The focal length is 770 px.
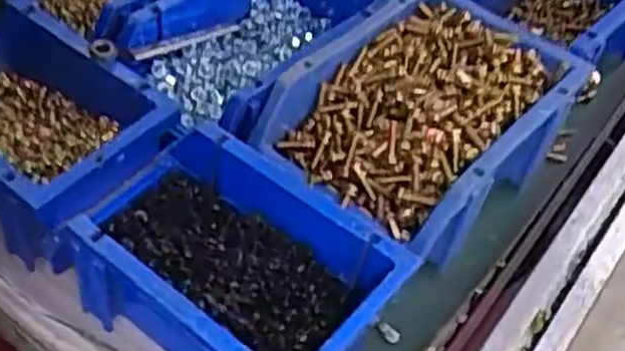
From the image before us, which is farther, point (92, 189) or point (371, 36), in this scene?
point (371, 36)

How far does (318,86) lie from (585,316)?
0.21m

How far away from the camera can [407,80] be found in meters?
0.45

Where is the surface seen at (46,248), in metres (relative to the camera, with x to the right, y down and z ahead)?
(-0.139, 0.038, 0.391)

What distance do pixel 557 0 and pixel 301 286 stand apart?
13.44 inches

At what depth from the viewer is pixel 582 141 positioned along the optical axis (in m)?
0.53

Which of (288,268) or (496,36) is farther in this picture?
(496,36)

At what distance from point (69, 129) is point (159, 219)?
8.8 centimetres

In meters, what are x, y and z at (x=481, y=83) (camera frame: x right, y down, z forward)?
(0.095, -0.052, 0.447)

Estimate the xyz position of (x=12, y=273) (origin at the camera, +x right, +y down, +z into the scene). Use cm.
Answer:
(-16.4, 5.3, 40.6)

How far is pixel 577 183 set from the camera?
0.52 metres

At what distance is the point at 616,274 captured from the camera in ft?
1.61

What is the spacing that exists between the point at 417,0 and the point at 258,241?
0.19 metres

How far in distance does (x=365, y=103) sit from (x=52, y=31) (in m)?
0.19

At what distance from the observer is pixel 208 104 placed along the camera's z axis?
476mm

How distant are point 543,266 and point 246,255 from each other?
7.84 inches

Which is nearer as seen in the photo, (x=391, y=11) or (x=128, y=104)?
(x=128, y=104)

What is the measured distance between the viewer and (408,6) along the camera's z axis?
19.17 inches

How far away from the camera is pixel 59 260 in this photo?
0.38 m

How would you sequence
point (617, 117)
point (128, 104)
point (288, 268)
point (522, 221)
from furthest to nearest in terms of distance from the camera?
1. point (617, 117)
2. point (522, 221)
3. point (128, 104)
4. point (288, 268)

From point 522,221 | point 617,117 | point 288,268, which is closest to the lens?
point 288,268

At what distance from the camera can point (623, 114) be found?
573mm

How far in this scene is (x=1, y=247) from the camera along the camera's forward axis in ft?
1.37
